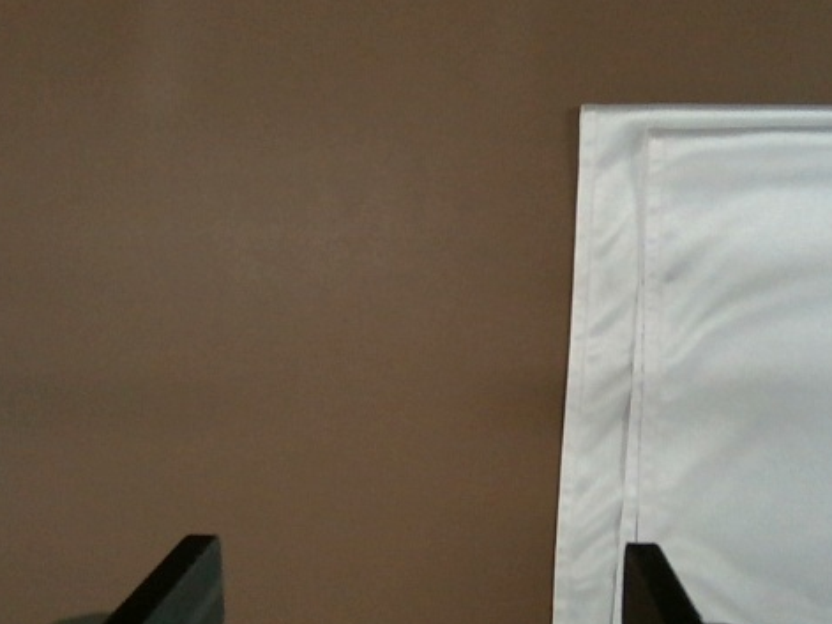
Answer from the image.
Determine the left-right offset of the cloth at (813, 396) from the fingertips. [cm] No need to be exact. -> right: 24
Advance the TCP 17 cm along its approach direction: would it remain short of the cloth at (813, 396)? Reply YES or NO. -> YES
